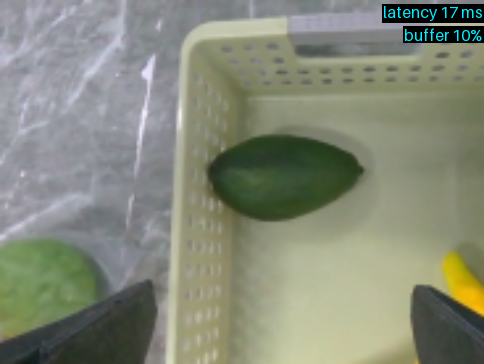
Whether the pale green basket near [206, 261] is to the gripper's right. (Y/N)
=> N
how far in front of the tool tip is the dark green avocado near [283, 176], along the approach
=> 12.8 cm
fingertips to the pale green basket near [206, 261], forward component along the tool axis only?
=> 9.8 cm
